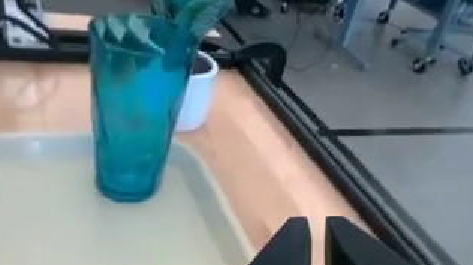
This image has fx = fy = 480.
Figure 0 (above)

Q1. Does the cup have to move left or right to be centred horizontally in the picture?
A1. Right.

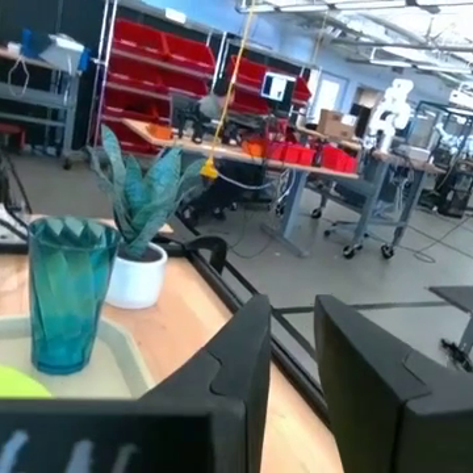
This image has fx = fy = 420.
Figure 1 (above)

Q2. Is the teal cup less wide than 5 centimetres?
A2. No.

